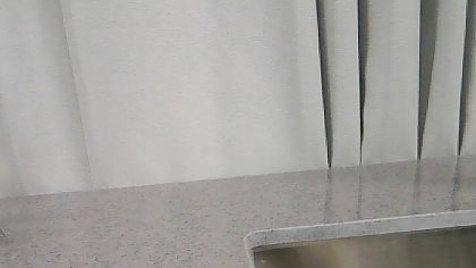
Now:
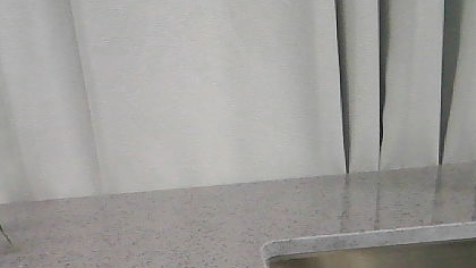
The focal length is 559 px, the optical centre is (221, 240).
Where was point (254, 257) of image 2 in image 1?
[237, 246]
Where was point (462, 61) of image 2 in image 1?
[439, 60]
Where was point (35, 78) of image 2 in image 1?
[26, 77]
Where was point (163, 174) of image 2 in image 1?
[152, 169]
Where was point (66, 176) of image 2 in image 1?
[57, 172]
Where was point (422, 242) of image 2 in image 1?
[398, 232]
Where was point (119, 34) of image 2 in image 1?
[108, 34]
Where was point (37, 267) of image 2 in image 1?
[30, 257]
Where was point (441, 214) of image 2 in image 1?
[417, 205]
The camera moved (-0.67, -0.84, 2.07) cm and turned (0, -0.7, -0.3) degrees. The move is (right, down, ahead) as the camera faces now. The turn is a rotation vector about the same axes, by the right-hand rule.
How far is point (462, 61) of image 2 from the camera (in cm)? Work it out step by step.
Match in image 1: (439, 60)
Lens distortion: small
Without the rotation = (439, 60) rotated by (0, 0.7, 0.3) degrees = (448, 60)
Shift in x = 448 − 462 = -14 px
Pixels from centre = 448 − 221 = 227 px
Depth = (focal length × move right − pixels from centre × move ahead) ÷ shift = (559 × (-0.67) − 227 × 2.07) ÷ (-14) = (-374.53 − 469.89) ÷ (-14) = -844.42 ÷ (-14) = 60.3 cm
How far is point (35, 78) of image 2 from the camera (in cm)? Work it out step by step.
Match in image 1: (26, 77)
Lens distortion: small
Without the rotation = (26, 77) rotated by (0, 0.7, 0.3) degrees = (34, 77)
Shift in x = 34 − 35 = -1 px, too small to triangulate
Estimated depth ≈ 57.6 cm
